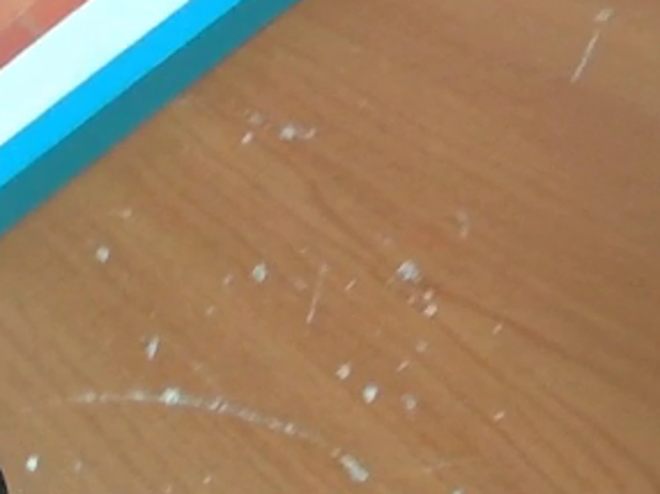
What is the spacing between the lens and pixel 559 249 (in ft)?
0.970

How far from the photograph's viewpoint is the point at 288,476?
0.295 m

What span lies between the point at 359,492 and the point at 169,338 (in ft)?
0.303

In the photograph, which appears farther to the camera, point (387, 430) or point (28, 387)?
point (28, 387)

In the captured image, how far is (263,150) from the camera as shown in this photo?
354 mm

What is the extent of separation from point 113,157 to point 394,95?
119mm

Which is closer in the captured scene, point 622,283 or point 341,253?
point 622,283

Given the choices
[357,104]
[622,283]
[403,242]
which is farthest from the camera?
[357,104]

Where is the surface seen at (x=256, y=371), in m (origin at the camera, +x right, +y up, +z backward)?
(-0.024, -0.042, -0.315)

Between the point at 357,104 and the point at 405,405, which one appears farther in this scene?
the point at 357,104

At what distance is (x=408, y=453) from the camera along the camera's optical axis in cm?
28.5

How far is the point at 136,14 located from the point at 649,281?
244 millimetres

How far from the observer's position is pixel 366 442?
0.290m

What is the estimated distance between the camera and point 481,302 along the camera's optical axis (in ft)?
0.975

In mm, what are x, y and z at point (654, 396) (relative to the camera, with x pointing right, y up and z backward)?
(98, -45, -265)

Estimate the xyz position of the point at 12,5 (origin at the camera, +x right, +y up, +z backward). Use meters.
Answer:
(-0.145, 0.111, -0.426)

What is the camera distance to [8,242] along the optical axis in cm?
37.6

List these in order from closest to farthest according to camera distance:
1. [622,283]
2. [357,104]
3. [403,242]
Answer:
[622,283] → [403,242] → [357,104]

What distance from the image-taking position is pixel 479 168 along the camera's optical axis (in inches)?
12.55

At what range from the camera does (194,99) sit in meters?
0.377

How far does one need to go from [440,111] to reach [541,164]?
0.046 m

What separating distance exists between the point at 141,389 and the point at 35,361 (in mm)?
47
